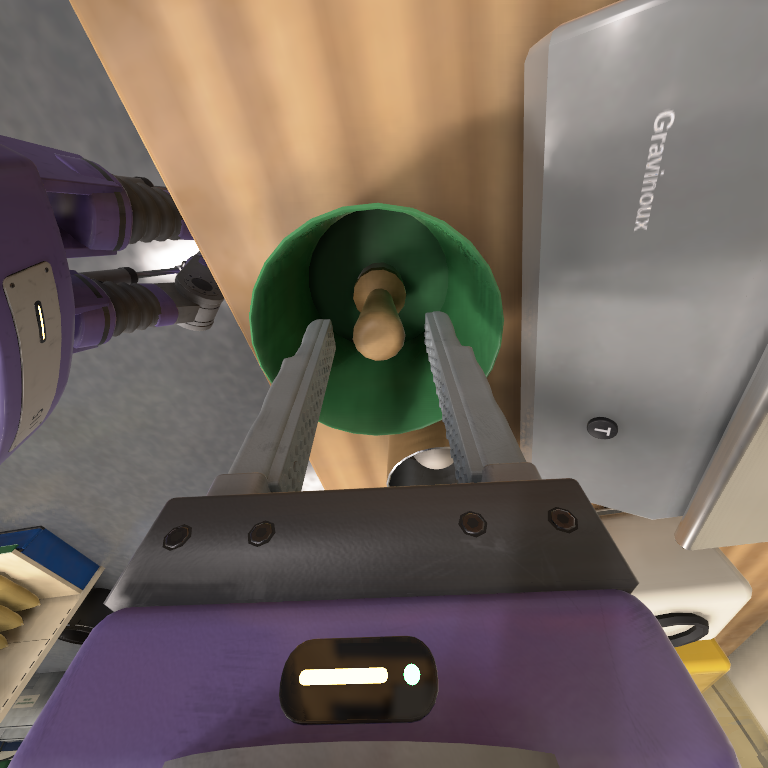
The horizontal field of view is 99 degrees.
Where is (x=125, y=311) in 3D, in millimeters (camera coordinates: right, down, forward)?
(-442, -124, 559)

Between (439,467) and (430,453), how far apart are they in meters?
0.019

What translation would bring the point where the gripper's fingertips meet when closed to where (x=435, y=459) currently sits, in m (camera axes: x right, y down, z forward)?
(0.042, 0.086, 0.088)

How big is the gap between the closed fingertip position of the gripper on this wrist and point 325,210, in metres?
0.097

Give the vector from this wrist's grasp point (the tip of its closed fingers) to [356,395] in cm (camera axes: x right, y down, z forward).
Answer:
(-1.5, 3.4, 4.6)

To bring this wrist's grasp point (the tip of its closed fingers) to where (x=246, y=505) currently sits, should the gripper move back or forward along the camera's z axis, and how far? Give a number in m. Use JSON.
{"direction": "back", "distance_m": 0.104}

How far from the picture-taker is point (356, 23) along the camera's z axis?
0.521 feet

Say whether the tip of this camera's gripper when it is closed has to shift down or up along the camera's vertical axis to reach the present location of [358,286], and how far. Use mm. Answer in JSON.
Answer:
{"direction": "up", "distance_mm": 34}

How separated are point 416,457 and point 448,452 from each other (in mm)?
31

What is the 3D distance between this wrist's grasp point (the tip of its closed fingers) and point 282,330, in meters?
0.059

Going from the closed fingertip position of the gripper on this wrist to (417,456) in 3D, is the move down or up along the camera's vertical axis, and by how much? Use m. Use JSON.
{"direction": "down", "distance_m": 0.087}

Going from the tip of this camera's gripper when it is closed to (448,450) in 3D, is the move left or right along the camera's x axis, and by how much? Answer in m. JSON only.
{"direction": "right", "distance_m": 0.052}

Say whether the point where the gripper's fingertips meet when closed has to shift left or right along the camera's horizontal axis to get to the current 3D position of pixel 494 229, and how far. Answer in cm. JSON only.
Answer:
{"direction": "right", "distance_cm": 7.4}

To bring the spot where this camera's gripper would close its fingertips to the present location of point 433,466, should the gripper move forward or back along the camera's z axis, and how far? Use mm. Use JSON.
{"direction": "forward", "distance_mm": 96}

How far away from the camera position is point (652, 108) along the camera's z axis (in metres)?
0.131

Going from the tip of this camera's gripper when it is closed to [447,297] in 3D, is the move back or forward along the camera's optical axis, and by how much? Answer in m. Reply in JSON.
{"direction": "forward", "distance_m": 0.065}

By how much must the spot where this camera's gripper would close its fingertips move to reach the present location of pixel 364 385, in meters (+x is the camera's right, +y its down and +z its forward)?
(-0.011, 0.028, 0.055)

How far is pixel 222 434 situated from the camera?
1506mm

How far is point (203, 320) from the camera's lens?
72.5 cm

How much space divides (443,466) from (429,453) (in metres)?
0.019
